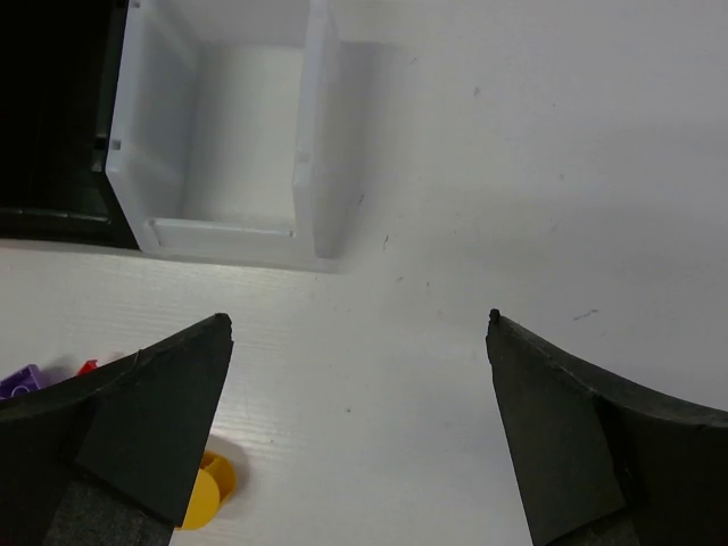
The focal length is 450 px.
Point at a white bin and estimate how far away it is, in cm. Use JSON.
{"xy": [223, 173], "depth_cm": 33.5}
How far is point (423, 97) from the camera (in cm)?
33.6
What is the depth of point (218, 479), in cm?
29.0
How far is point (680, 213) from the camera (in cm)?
31.8
